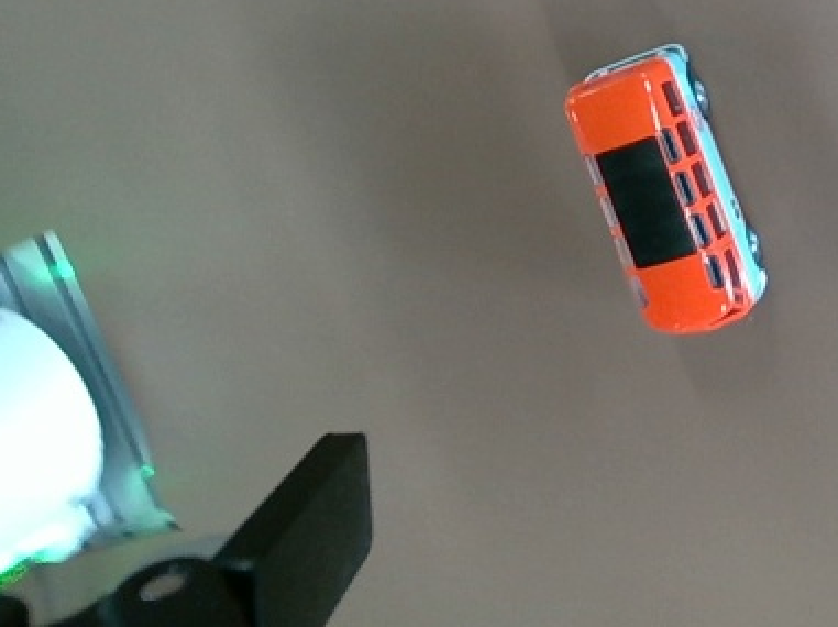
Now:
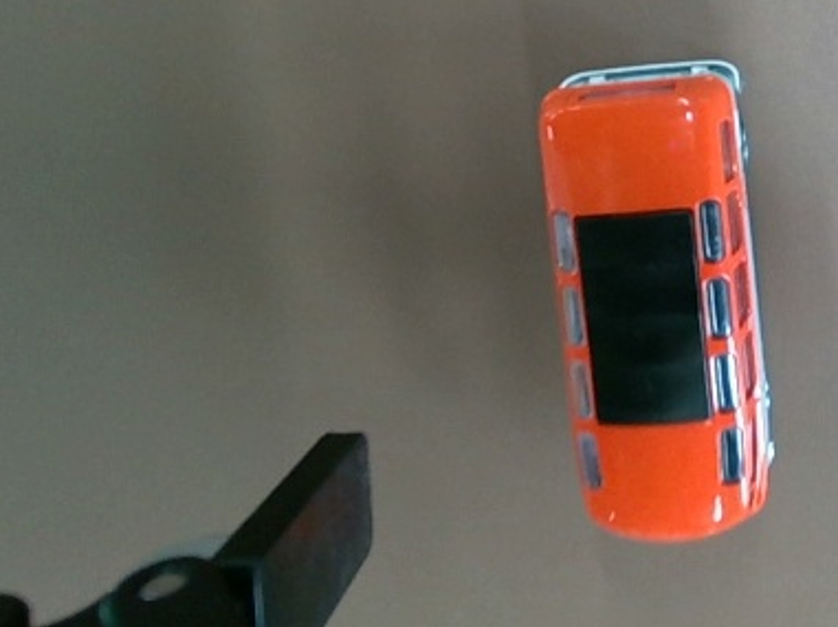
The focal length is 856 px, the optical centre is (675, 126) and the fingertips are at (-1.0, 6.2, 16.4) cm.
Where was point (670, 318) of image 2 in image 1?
[657, 200]
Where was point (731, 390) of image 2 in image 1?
[706, 233]
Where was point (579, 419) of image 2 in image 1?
[626, 269]
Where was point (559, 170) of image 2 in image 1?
[580, 131]
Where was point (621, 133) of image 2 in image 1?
[608, 103]
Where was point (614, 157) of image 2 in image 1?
[607, 117]
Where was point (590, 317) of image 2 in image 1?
[617, 210]
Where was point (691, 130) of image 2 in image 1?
[646, 91]
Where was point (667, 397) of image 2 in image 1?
[669, 245]
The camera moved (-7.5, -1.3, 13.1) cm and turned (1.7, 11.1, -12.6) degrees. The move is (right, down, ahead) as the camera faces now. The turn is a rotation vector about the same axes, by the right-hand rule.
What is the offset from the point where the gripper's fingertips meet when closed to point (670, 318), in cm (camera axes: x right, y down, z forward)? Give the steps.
Match in image 1: (657, 200)
Lens distortion: small
With the camera's turn undone = (657, 200) rotated by (-1.7, -11.1, 12.6) degrees = (470, 203)
Disparity in x = 470 - 670 = -200 px
Pixels from centre = 470 - 675 = -205 px
Depth = (focal length × move right - pixels from centre × move ahead) / disparity = (856 × (-7.5) - (-205) × 13.1) / (-200) = (-6420 - (-2685.5)) / (-200) = -3734.5 / (-200) = 18.7 cm
Right of the camera = (x - centre x) × depth / focal length = (670 - 675) × 18.7 / 856 = -0.1 cm
Down from the camera = (y - centre y) × depth / focal length = (318 - 126) × 18.7 / 856 = 4.2 cm
Offset = (right, down, depth) - fingertips = (-0.1, 4.2, 18.7) - (-1.0, 6.2, 16.4) = (0.9, -2.0, 2.3) cm
Would the fingertips close on that exact spot? no
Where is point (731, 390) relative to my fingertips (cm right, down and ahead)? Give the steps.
Match in image 1: (706, 233)
Lens distortion: small
With the camera's turn undone = (706, 233) rotated by (-1.7, -11.1, 12.6) degrees = (513, 246)
Disparity in x = 513 - 731 = -218 px
Pixels from centre = 513 - 675 = -162 px
Depth = (focal length × move right - pixels from centre × move ahead) / disparity = (856 × (-7.5) - (-162) × 13.1) / (-218) = (-6420 - (-2122.2)) / (-218) = -4297.8 / (-218) = 19.7 cm
Right of the camera = (x - centre x) × depth / focal length = (731 - 675) × 19.7 / 856 = 1.3 cm
Down from the camera = (y - centre y) × depth / focal length = (390 - 126) × 19.7 / 856 = 6.1 cm
Offset = (right, down, depth) - fingertips = (1.3, 6.1, 19.7) - (-1.0, 6.2, 16.4) = (2.3, -0.1, 3.3) cm
Would the fingertips close on that exact spot? no
